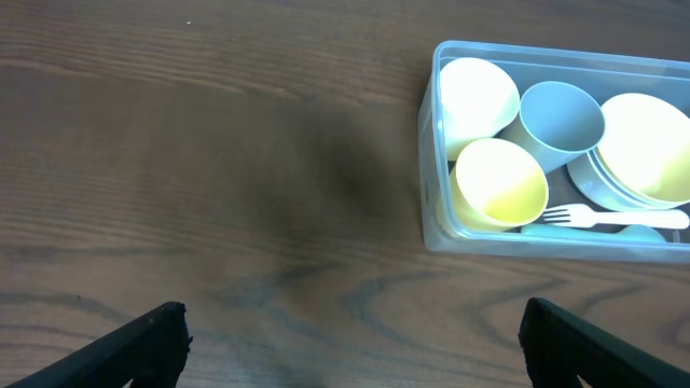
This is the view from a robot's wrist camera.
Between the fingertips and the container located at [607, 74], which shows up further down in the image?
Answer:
the fingertips
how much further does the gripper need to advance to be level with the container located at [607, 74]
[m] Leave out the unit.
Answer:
0.287
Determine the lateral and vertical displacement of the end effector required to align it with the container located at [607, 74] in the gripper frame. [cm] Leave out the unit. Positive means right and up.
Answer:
25.5, 2.8
